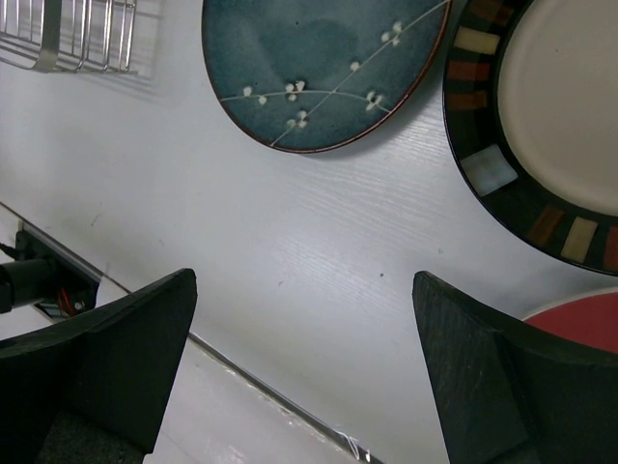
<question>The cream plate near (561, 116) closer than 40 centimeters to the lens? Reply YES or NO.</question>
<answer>YES</answer>
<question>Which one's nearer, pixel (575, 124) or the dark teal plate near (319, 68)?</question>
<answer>pixel (575, 124)</answer>
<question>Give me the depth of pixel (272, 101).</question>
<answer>~32.1 centimeters</answer>
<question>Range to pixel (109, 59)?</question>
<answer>~43.9 centimeters</answer>
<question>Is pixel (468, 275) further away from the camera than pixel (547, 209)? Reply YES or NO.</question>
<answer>YES</answer>
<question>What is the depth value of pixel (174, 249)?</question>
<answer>~42.5 centimeters</answer>
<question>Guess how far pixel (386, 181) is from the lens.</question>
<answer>~29.6 centimeters</answer>
